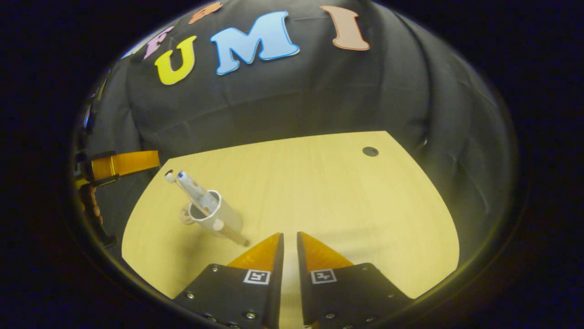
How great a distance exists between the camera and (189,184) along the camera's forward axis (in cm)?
21.1

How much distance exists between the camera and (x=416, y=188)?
280 millimetres

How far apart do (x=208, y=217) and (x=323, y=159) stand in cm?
36.3

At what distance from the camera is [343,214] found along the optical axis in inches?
11.28

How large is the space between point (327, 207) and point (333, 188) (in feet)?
0.21

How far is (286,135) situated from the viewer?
0.60m

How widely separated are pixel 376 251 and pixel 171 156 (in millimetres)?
1144

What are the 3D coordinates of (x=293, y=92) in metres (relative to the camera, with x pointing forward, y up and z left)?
(0.482, 0.318, -0.002)

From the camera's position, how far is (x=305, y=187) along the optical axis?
369mm

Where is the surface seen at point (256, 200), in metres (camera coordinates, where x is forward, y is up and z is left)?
(0.355, -0.093, 0.092)

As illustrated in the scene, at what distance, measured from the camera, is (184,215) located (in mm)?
323

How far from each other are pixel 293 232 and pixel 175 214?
0.37 metres

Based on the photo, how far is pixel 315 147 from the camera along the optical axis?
1.667 ft

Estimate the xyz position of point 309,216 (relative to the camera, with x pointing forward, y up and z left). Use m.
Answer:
(0.298, -0.118, -0.035)

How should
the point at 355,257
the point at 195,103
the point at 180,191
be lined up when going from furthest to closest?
the point at 195,103
the point at 180,191
the point at 355,257

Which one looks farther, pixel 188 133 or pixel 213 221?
pixel 188 133

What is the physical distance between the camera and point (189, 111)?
54.2 cm

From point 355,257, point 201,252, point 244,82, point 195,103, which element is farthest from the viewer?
point 195,103

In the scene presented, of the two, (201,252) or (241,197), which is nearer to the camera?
(201,252)

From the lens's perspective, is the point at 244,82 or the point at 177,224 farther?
the point at 244,82

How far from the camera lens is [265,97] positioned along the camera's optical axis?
49.9 centimetres

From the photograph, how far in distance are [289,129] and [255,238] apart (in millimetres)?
477

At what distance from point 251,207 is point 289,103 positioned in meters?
0.44
